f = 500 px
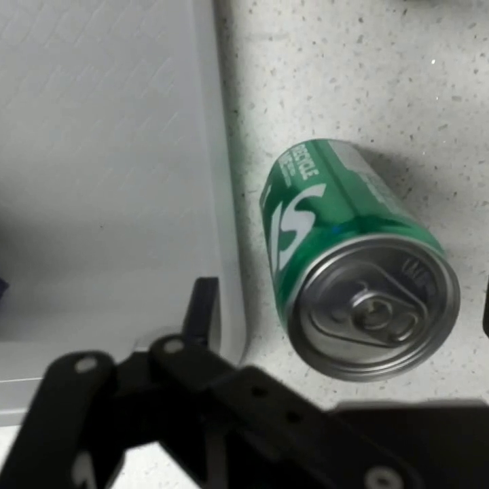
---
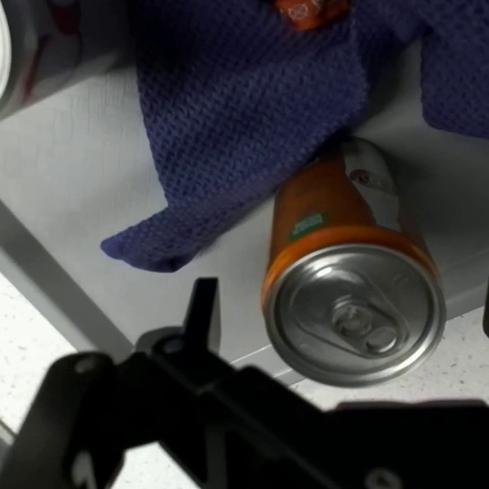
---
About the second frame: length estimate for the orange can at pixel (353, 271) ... 8.2 centimeters
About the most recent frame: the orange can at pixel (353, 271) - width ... 5.2 centimeters
